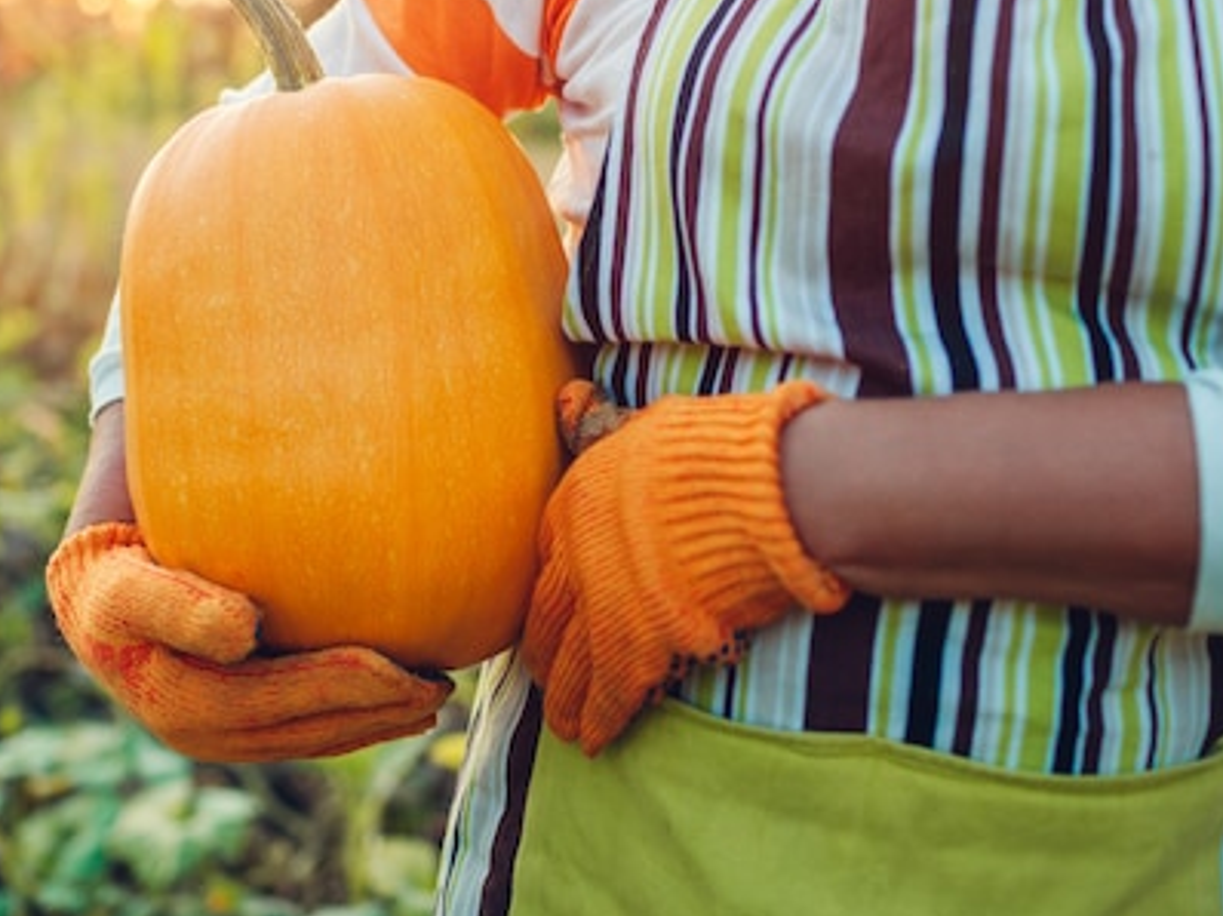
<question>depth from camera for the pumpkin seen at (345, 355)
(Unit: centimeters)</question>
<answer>107.9</answer>
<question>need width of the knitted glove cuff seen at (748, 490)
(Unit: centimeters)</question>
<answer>8.9</answer>
